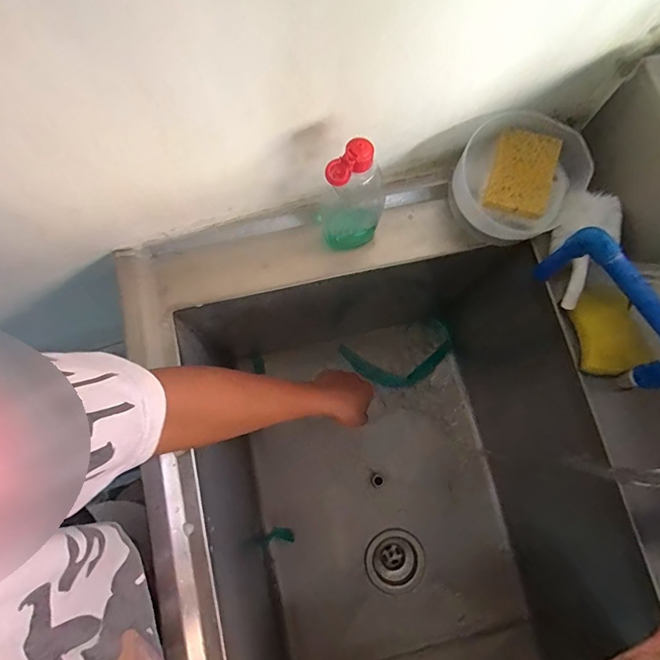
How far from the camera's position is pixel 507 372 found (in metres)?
0.849

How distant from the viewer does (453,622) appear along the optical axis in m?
0.777

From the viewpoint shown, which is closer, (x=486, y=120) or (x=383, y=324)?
(x=486, y=120)

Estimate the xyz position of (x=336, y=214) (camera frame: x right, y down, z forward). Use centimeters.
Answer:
(0.8, -14.0, 51.0)

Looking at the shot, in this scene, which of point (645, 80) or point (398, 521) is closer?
point (645, 80)

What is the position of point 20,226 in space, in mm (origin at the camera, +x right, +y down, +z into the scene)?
(-317, -106, 429)

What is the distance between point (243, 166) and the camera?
447 mm

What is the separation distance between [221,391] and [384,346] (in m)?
0.562

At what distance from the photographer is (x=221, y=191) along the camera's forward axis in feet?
1.552

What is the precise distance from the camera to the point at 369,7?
1.011 feet

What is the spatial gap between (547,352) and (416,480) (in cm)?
35.9

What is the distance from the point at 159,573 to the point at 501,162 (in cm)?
60.6

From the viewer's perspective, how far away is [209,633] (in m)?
0.429

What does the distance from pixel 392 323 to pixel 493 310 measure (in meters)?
0.200

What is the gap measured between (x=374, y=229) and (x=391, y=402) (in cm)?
43.6

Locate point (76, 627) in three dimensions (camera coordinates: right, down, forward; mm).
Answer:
(-172, 203, 285)

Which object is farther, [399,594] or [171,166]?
[399,594]

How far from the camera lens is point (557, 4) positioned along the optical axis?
0.356m

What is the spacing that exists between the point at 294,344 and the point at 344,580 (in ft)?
1.517

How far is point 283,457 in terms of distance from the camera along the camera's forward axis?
32.47 inches

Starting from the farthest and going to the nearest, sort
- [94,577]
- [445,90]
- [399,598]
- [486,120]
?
[399,598]
[486,120]
[445,90]
[94,577]

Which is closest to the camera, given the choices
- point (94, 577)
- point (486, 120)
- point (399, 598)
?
point (94, 577)

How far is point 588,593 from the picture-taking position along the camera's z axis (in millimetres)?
749
